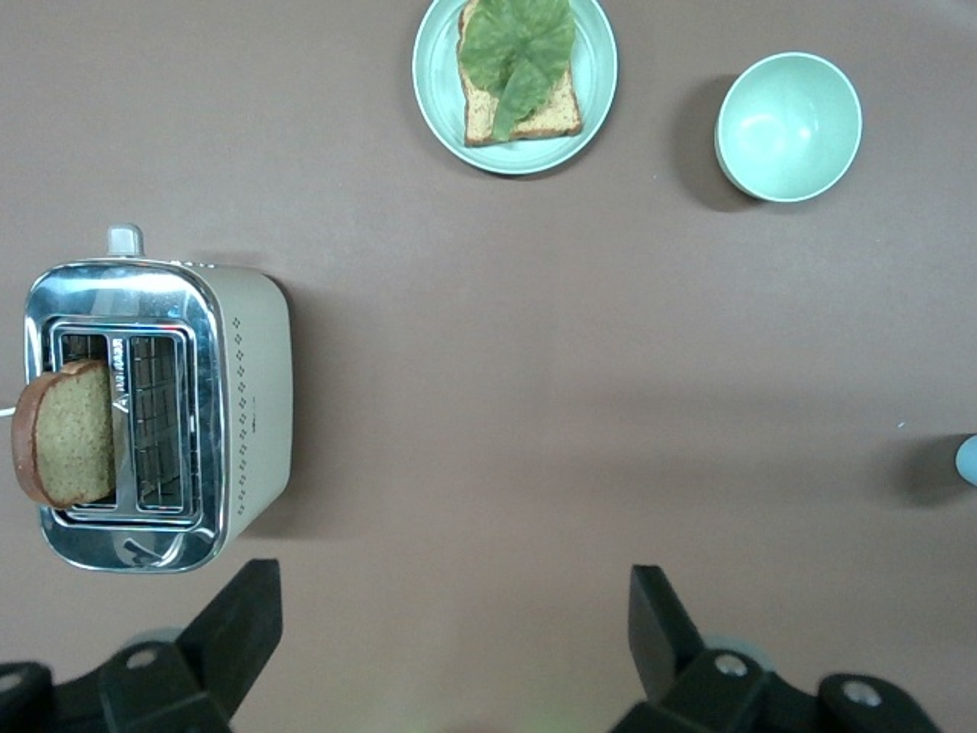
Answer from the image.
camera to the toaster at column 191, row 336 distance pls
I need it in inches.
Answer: About 17.6 inches
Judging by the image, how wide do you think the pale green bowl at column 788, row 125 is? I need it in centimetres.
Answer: About 13.3 centimetres
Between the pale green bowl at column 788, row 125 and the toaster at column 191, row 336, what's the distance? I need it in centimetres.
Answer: About 58.5 centimetres
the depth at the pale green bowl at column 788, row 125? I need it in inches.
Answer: About 23.1 inches
